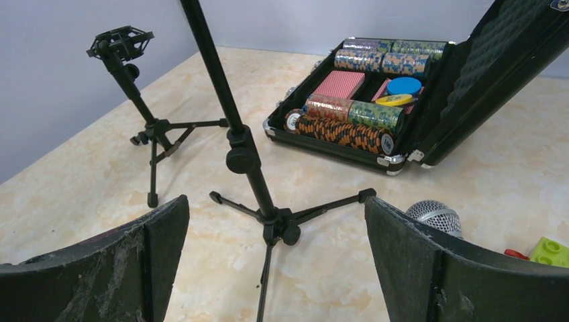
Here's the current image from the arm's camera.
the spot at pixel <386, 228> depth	4.7 in
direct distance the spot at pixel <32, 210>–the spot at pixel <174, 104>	12.4 in
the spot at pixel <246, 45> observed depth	31.1 in
